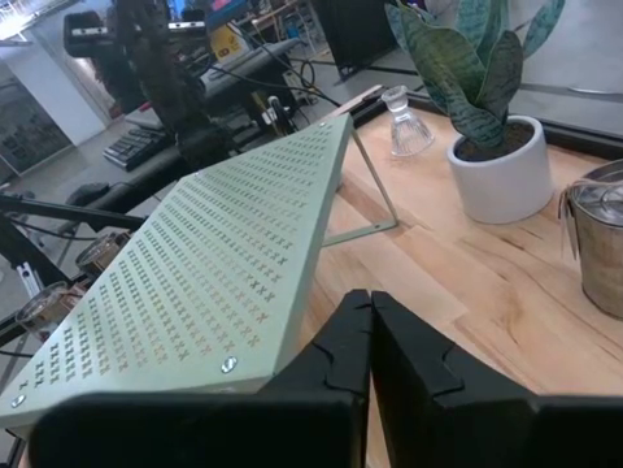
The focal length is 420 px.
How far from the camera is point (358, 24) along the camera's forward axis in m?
3.300

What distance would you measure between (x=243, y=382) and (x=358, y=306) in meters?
0.146

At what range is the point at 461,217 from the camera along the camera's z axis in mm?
477

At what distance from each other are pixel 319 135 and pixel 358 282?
16.3 cm

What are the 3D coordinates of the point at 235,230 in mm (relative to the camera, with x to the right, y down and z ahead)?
(-63, -3, 353)

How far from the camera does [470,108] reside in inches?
15.14

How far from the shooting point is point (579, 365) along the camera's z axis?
0.948 ft

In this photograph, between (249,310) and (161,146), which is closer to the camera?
(249,310)

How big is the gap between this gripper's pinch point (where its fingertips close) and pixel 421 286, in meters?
0.328

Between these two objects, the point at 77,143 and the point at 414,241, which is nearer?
the point at 414,241

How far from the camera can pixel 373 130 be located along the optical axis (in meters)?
0.789

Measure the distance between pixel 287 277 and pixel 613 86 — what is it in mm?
2765

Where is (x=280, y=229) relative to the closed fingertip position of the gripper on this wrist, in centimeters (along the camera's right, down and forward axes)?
(-3.8, -2.2, 21.2)

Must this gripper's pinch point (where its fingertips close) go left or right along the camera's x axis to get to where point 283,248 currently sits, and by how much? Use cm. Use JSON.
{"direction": "left", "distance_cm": 3.4}

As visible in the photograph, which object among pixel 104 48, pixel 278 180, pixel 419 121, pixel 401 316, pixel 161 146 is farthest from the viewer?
pixel 161 146

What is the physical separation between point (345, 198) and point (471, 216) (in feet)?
0.702

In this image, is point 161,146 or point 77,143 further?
point 77,143

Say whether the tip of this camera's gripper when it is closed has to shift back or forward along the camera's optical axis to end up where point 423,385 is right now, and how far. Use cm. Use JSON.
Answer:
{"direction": "back", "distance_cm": 4.7}

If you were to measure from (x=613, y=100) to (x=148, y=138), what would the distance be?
232.8cm

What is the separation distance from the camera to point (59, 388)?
283 mm

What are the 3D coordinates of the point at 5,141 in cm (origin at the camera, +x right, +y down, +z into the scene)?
(-298.1, -90.7, 420.1)

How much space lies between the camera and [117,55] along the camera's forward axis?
1.917 feet

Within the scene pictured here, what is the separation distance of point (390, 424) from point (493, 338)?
0.957ft

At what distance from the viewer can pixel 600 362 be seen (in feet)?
0.934

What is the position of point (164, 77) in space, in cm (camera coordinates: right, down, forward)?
(-21.7, -23.1, 63.0)

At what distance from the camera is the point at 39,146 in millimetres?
4346

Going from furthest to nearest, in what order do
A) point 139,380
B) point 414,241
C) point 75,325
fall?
point 414,241 > point 75,325 > point 139,380
